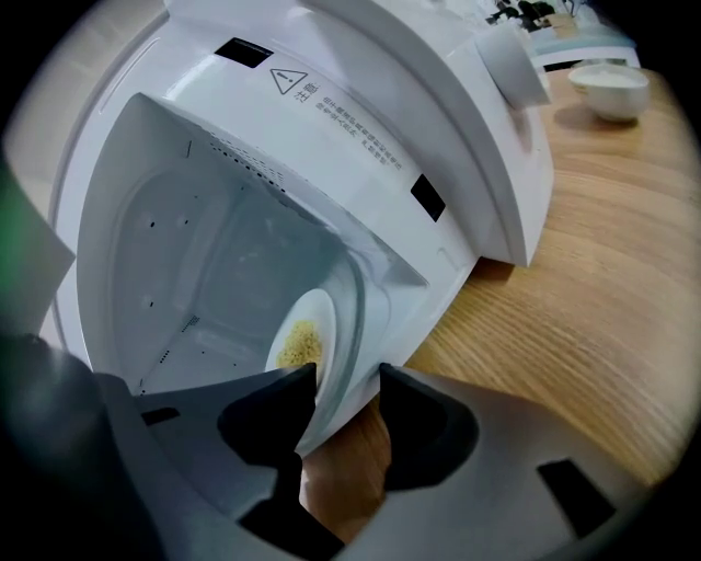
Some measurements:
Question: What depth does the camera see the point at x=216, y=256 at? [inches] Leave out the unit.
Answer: 9.6

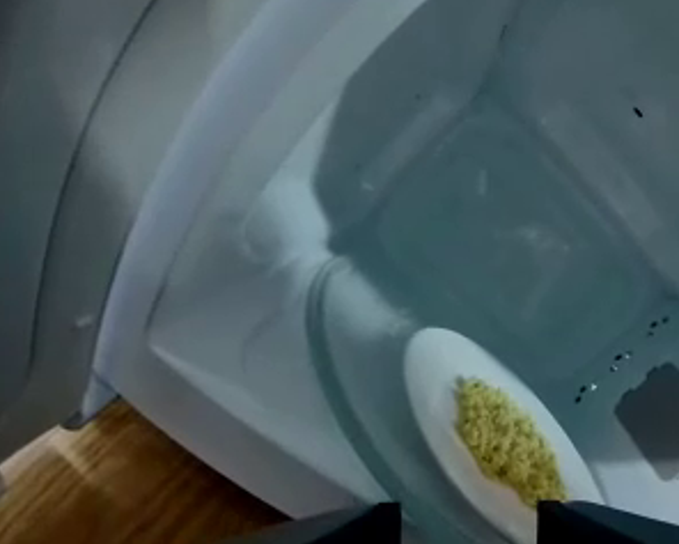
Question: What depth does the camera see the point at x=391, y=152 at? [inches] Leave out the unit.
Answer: 10.8

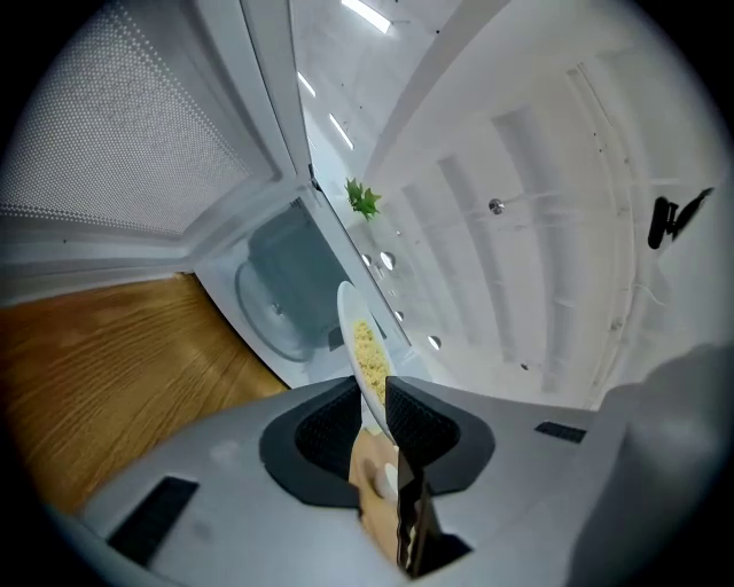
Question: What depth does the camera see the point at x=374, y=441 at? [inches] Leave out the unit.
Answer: 18.2

